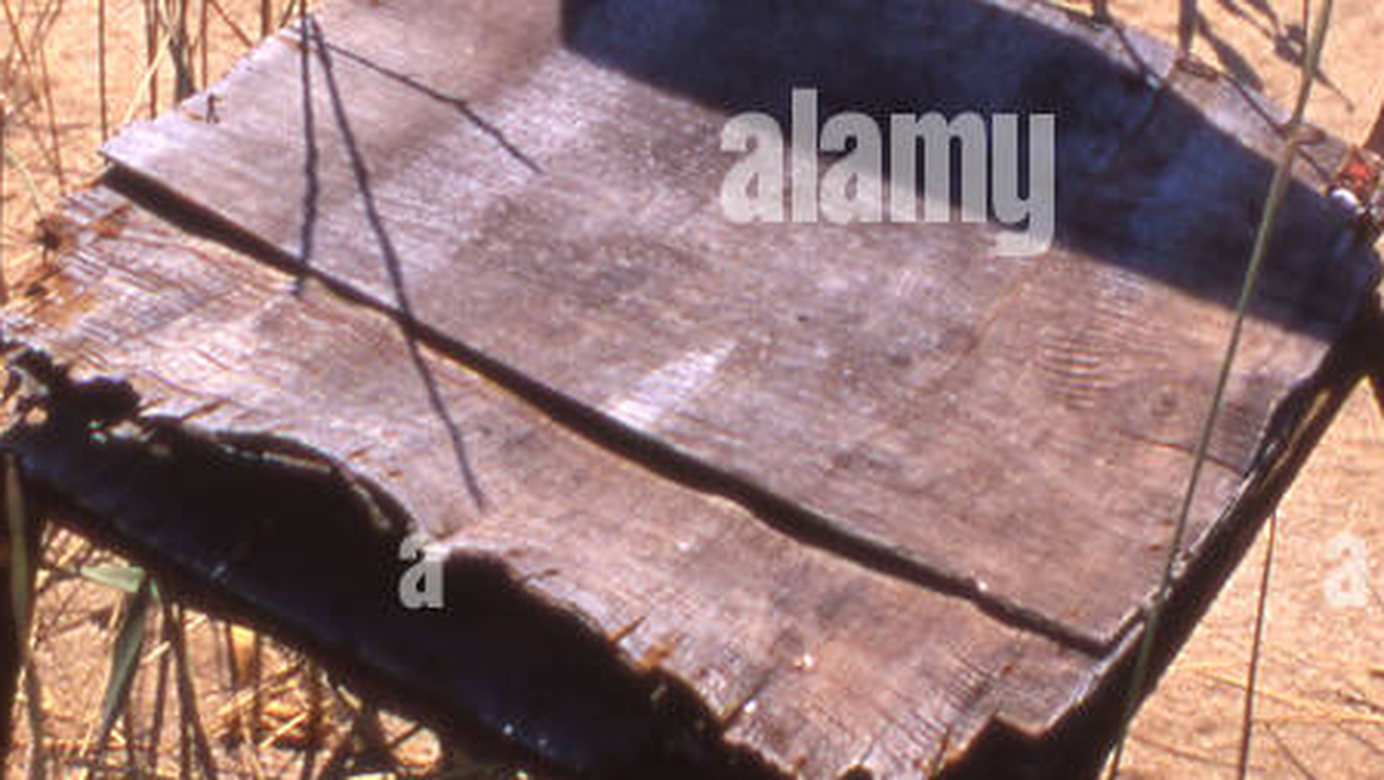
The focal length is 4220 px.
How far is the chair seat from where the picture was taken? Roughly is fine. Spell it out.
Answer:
One thousand seventy millimetres
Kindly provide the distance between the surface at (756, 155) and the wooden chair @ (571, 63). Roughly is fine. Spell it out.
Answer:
Sixty-six millimetres
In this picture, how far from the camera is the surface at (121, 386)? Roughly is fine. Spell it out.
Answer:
One thousand thirty-six millimetres
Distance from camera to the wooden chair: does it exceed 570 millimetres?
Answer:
Yes
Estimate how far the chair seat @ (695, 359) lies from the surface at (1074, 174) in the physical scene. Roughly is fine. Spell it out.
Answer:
One hundred thirty-three millimetres
